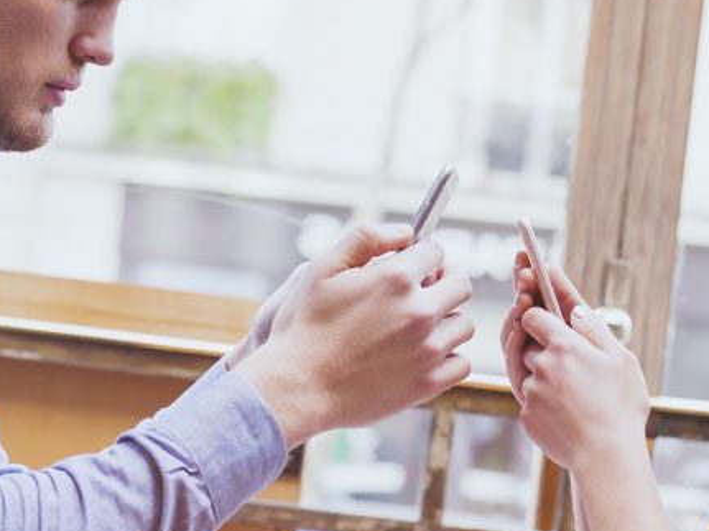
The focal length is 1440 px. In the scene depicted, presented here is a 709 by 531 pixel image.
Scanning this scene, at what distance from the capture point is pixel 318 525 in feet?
8.76

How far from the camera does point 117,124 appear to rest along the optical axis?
10.3 ft

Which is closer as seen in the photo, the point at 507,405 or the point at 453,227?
the point at 507,405

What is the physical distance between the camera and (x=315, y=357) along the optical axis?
102 cm

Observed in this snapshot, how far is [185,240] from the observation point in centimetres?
306

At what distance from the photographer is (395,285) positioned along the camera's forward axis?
104cm

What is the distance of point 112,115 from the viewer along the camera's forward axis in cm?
314

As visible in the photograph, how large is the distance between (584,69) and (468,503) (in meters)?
1.03

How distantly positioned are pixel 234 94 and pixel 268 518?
0.95m

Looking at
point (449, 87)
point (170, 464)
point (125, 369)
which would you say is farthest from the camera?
point (449, 87)

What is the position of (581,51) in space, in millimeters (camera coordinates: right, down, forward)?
(484, -456, 3065)

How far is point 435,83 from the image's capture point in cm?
315

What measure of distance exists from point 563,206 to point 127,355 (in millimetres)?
963

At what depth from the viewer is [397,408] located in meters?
1.06

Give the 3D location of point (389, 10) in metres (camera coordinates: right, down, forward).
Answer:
(0.07, -0.55, 3.12)

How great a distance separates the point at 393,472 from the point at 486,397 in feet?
2.06

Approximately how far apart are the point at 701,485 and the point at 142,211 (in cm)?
133

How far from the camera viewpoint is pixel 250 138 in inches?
123

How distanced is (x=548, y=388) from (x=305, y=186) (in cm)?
192

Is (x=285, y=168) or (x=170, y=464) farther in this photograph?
(x=285, y=168)

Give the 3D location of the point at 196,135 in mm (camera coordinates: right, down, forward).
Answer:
(-342, -282, 3128)

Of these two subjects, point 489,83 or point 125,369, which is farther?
point 489,83

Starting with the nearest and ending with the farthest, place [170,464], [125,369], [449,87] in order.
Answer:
[170,464] < [125,369] < [449,87]
